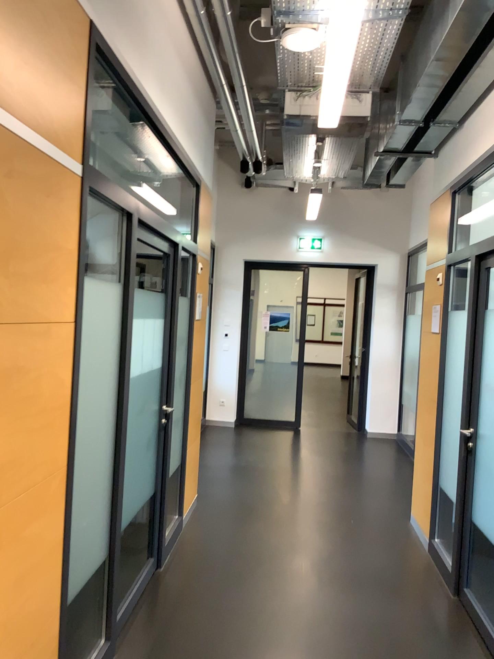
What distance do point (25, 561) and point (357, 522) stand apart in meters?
3.23

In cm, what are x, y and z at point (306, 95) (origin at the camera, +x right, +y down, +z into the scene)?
(39, -149, 360)

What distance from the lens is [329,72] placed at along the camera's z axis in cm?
271

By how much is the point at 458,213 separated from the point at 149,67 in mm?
2208

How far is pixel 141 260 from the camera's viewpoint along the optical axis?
4.03 meters

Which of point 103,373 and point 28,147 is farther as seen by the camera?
point 103,373

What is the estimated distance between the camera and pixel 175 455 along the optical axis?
4.01 metres

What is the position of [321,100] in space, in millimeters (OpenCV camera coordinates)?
(426, -1249, 3090)

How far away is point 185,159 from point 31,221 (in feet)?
6.85

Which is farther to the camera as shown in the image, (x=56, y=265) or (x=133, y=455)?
(x=133, y=455)

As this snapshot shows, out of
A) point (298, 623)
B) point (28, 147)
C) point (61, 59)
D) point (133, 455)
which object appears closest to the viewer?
point (28, 147)

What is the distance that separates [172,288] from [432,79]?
6.92ft

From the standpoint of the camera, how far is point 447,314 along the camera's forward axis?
3.85 metres

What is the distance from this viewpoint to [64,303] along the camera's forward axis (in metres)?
1.83

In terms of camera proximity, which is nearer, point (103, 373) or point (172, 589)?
point (103, 373)

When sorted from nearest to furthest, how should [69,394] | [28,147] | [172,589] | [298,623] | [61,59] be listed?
[28,147] < [61,59] < [69,394] < [298,623] < [172,589]

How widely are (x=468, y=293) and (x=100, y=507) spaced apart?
2.49 metres

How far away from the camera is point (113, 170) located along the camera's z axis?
4387mm

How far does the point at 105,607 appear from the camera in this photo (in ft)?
8.89

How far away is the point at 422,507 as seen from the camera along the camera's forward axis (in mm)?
4113

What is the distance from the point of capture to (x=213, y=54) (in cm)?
356

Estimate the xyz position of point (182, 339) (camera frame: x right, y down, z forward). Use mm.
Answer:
(-460, 127, 3986)

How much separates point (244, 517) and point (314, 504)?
0.68 metres
